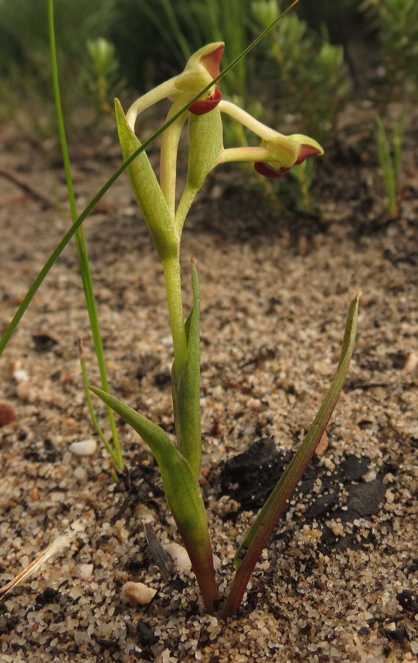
Question: Report the point-to-point distance between the narrow lance-shaped leaf at column 289, row 474 and the green stem at column 176, row 308.
A: 1.6 cm B: 3.5 cm
Answer: B

Question: Report the point-to-point distance between the orchid plant at column 189, row 332 and the orchid bud at column 187, row 84.
A: 4.2 cm B: 2.7 cm
Answer: A

Question: Report the point-to-point distance between pixel column 205, row 162 and the dark charcoal fragment at column 254, row 473.
A: 15.2 cm B: 7.0 cm
Answer: B

Question: Report the point-to-point distance between pixel column 142, row 182 and pixel column 34, row 505.
A: 4.5 cm B: 8.2 cm C: 2.4 cm
Answer: B

Question: Is pixel column 403, row 408 nearer than 30 cm to the camera or not?
A: Yes B: No
Answer: A

